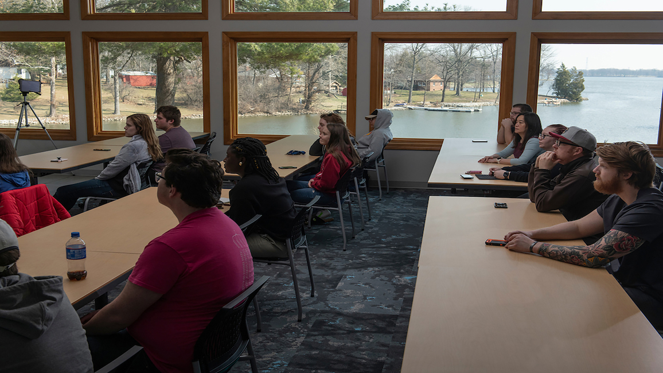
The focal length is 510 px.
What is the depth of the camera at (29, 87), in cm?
758.2
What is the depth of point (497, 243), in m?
2.410
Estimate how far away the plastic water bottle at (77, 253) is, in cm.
195.4
